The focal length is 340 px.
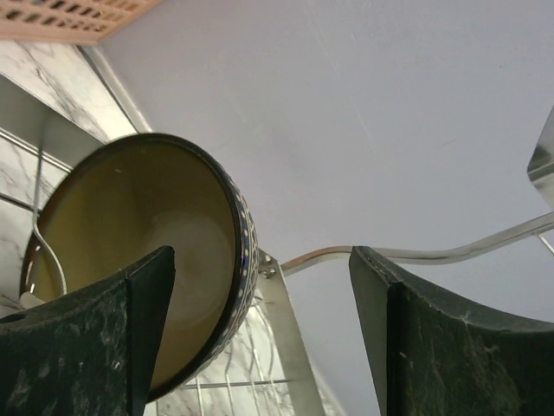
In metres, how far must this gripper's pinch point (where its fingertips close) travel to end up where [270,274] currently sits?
0.249

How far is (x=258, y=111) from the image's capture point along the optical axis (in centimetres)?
41.9

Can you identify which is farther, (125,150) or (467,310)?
(125,150)

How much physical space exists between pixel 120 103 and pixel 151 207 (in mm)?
276

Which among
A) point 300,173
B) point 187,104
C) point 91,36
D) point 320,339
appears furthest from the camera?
point 320,339

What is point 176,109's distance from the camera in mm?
418

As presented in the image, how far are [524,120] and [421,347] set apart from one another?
453 mm

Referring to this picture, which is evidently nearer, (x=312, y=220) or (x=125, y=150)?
(x=125, y=150)

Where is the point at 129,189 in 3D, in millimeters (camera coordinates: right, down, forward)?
(-73, -10, 166)

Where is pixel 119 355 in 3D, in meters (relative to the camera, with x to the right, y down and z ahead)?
(-0.044, 0.040, 0.094)

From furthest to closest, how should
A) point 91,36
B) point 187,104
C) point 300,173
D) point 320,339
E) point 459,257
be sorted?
point 320,339 > point 300,173 > point 187,104 > point 91,36 > point 459,257

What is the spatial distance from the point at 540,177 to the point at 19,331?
373mm

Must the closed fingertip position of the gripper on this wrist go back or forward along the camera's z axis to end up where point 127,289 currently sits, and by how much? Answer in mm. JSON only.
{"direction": "back", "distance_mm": 49}

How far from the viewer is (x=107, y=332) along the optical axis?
8.7 cm

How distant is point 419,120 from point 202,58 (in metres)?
0.273

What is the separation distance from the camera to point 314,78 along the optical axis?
403 mm

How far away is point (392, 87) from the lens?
40.5cm

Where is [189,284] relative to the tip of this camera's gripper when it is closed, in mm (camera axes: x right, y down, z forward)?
(-35, 17, 9)

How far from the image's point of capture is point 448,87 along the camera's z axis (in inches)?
15.90

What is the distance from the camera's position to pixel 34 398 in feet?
0.207

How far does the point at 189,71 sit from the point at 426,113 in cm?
29.2

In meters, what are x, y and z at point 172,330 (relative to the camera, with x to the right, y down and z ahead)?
(-0.046, 0.052, 0.147)

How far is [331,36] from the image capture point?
0.385 m

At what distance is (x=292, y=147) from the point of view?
0.436m

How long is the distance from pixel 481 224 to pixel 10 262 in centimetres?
52.2

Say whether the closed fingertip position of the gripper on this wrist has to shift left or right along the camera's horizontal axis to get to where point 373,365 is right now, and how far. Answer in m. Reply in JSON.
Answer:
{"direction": "right", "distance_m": 0.040}

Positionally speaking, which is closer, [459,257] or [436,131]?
[459,257]
